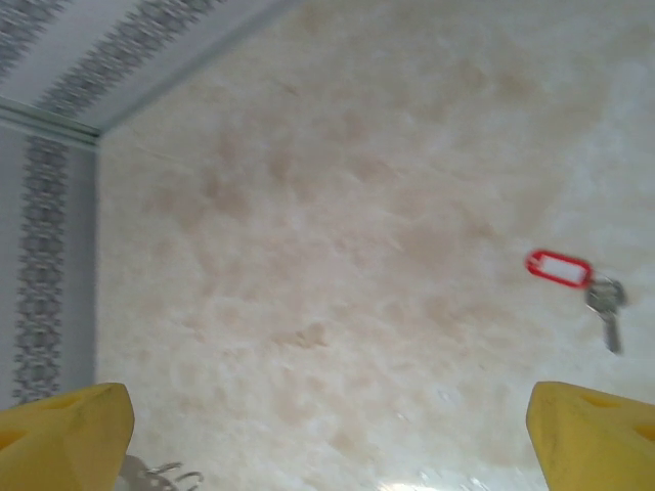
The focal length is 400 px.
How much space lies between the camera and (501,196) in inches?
13.96

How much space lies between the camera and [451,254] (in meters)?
0.376

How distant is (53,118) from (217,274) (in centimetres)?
54.8

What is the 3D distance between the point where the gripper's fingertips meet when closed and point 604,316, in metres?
0.296

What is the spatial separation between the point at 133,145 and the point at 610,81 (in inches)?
28.50

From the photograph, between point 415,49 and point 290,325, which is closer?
point 415,49

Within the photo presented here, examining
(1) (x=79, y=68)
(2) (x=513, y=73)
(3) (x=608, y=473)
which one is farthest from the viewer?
(1) (x=79, y=68)

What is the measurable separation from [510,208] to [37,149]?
87.6cm

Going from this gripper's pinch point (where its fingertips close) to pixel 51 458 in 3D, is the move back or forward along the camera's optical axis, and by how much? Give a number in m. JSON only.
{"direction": "back", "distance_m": 0.025}

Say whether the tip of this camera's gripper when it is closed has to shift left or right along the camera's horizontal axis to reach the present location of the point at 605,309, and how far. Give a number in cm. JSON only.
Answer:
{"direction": "right", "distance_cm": 21.0}

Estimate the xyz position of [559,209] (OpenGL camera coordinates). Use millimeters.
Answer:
(189, 33, -327)

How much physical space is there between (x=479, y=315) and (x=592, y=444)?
29.7 cm

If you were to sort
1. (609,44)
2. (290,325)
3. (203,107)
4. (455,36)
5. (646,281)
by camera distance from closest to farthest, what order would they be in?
(646,281) → (609,44) → (455,36) → (290,325) → (203,107)

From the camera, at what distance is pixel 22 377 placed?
706 millimetres

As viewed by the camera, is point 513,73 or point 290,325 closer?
point 513,73

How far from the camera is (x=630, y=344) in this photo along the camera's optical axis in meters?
0.292

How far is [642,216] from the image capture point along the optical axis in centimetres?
29.5

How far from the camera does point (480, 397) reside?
34.8 cm

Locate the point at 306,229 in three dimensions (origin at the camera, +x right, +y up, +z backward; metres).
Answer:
(-0.025, 0.024, -0.480)

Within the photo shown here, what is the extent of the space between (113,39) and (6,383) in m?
0.603

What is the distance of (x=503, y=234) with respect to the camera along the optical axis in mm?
351

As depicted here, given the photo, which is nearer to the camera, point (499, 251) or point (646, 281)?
point (646, 281)

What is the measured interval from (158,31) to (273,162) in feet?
0.993

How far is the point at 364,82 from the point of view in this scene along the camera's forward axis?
45.1cm

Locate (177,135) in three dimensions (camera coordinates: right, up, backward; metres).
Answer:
(-0.246, 0.188, -0.658)

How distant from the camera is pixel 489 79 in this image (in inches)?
14.56

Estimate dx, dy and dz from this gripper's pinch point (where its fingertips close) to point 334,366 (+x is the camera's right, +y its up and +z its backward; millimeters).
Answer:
(6, -92, -345)
